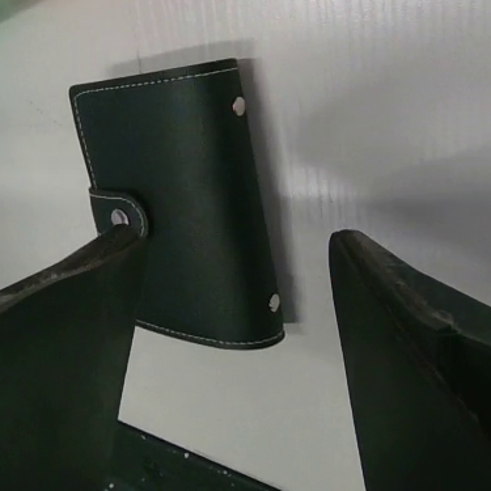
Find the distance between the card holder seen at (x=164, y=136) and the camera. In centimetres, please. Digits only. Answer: 17.6
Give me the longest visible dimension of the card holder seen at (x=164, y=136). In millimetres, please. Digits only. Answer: 102
